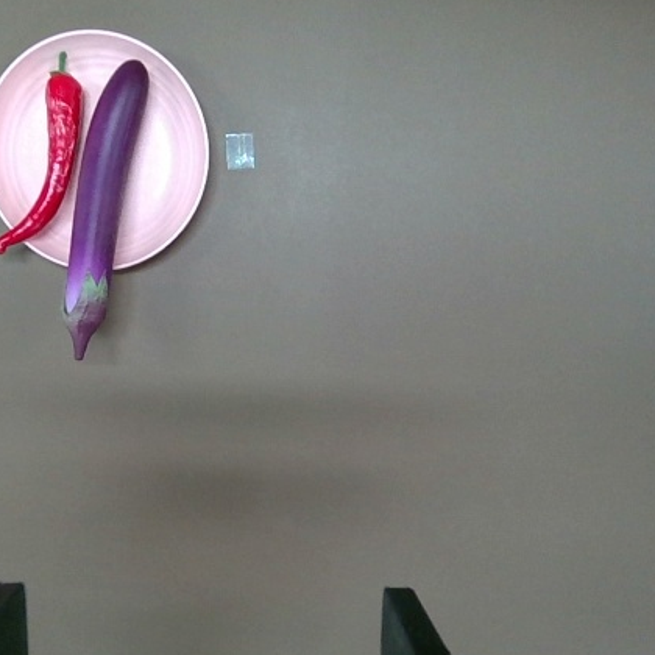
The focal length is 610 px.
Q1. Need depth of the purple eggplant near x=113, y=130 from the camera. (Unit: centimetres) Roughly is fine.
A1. roughly 49 centimeters

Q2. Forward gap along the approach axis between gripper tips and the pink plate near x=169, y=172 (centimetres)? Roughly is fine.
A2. roughly 38 centimeters

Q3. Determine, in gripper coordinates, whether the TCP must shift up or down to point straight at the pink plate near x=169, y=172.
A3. up

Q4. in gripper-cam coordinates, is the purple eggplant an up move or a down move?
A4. up

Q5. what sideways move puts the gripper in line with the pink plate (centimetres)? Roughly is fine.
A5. left by 6 centimeters

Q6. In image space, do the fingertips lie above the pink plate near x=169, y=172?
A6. no

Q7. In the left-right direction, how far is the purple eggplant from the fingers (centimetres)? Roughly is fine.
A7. left by 10 centimeters

